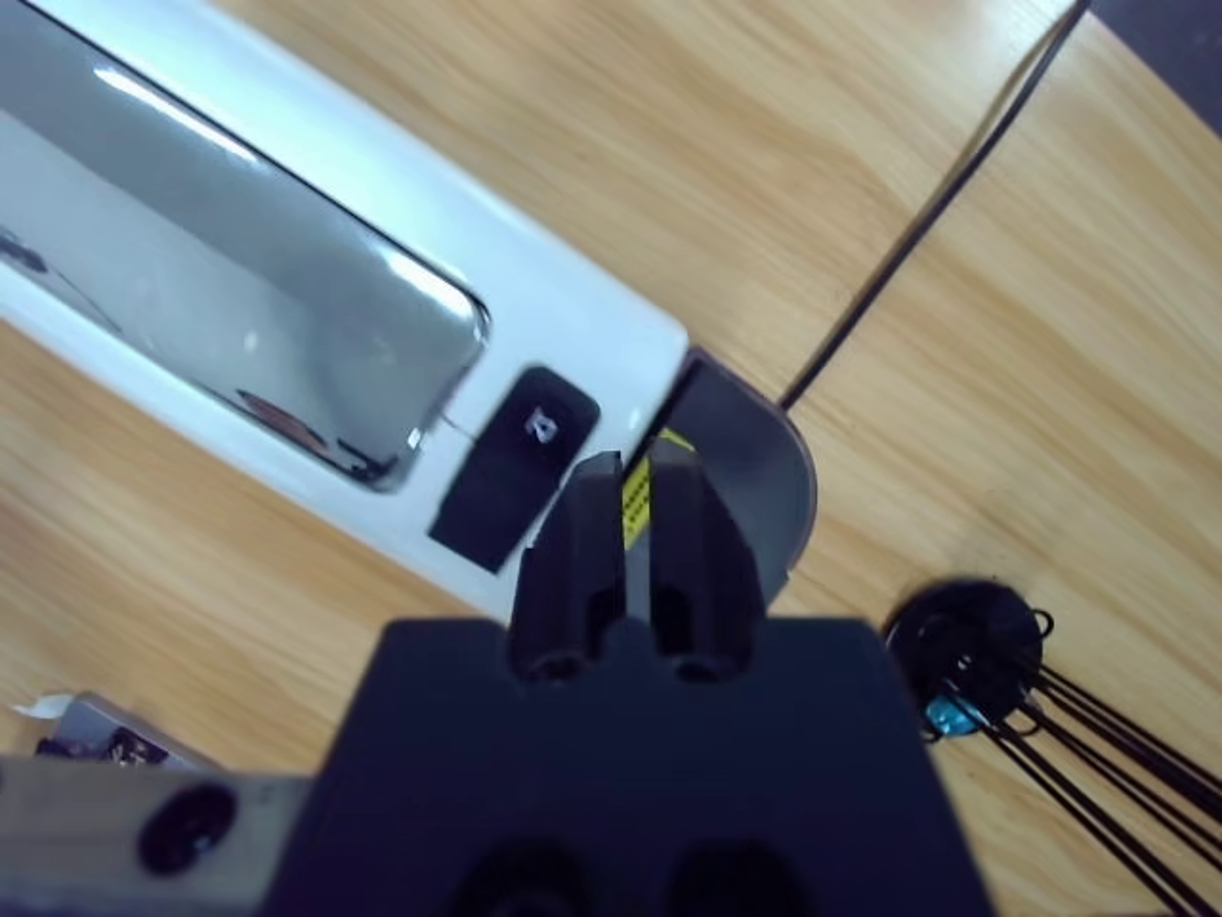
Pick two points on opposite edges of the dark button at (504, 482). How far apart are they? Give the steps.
Physical size ≈ 4.8 cm
Edges: (460, 553), (568, 382)
Size in pixels = √((568 − 460)² + (553 − 382)²) = 202 px
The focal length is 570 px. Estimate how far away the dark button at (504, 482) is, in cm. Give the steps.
Distance from the camera = focal length × physical size / size in pixels = 570 × 4.8 / 202 = 13.5 cm
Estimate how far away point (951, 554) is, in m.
0.37
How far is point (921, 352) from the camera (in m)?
0.35
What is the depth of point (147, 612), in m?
0.35
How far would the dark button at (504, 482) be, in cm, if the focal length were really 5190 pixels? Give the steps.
Distance from the camera = focal length × physical size / size in pixels = 5190 × 4.8 / 202 = 123.3 cm
